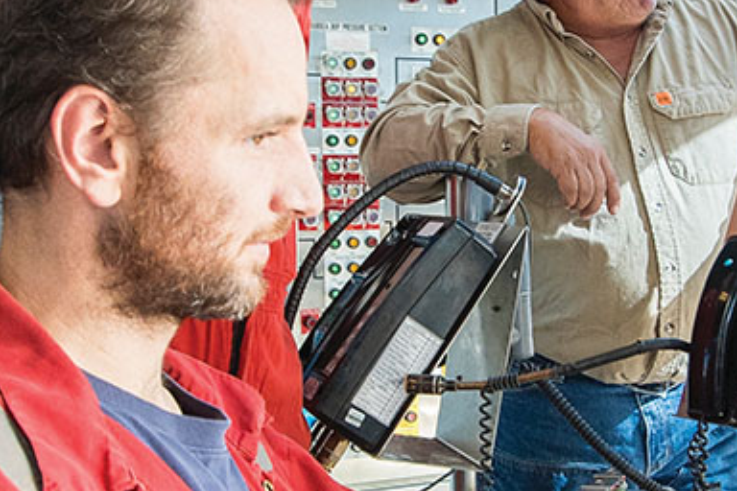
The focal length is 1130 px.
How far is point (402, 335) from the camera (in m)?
1.244
